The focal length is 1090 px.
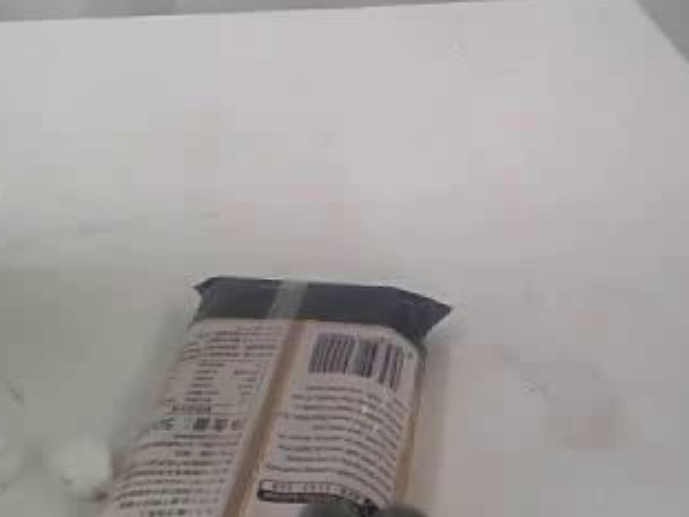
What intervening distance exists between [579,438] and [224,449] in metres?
0.124

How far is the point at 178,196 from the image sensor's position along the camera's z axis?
52.4 centimetres

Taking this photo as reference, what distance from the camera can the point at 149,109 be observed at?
1.999 ft

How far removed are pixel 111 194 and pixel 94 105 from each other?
0.345ft

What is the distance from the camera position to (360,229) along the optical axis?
49.5 centimetres

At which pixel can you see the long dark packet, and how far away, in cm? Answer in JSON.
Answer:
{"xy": [253, 455], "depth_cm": 33.1}

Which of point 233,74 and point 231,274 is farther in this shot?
point 233,74

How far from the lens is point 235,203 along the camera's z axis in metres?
0.519

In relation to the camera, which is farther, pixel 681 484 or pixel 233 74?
pixel 233 74

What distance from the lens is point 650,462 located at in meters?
0.363

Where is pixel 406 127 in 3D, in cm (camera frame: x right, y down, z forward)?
(3.3, -7.0, 58.3)

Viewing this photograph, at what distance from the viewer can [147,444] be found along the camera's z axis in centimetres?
34.5

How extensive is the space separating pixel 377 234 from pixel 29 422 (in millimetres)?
177

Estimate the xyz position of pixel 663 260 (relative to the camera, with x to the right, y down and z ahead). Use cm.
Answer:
(13.7, 0.1, 46.7)

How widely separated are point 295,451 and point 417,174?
0.770 feet

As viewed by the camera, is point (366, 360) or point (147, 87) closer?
point (366, 360)

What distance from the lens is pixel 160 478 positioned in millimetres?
328

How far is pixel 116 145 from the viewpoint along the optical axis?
571 millimetres
